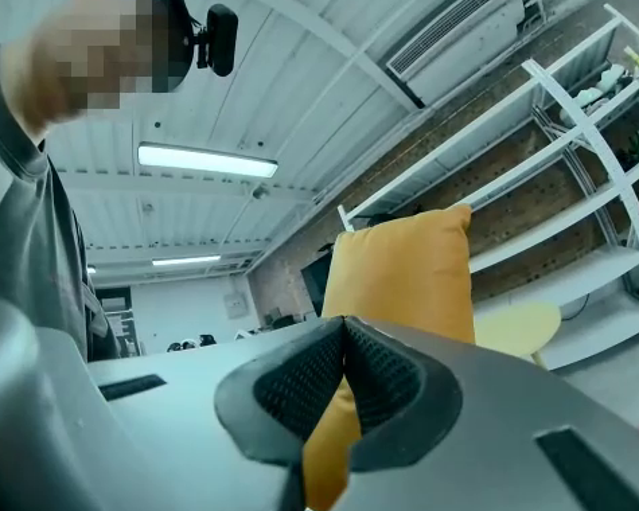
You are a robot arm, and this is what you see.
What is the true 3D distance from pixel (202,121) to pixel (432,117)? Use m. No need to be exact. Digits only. 2.3
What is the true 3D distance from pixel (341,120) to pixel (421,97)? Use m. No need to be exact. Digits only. 0.9
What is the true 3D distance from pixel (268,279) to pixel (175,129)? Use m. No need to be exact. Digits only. 3.7
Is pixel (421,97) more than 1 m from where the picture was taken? Yes.
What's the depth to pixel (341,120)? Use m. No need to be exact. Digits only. 1.9
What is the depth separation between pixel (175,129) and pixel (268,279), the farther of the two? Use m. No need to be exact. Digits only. 3.3
